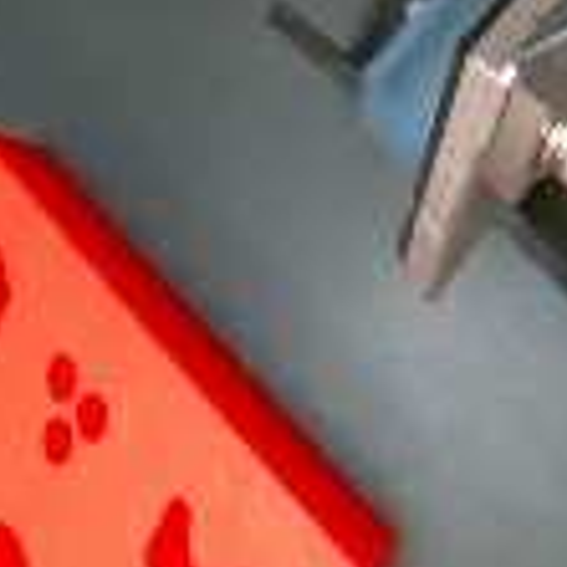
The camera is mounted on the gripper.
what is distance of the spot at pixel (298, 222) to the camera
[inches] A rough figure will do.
Roughly 14 inches.
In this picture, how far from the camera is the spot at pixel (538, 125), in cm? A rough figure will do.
Roughly 11 centimeters.
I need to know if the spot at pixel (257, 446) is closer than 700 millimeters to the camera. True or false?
True.
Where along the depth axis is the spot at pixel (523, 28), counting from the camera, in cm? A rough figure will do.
Roughly 11 centimeters.
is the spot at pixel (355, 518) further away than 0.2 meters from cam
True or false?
True.
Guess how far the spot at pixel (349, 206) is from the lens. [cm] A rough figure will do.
Roughly 34 centimeters.
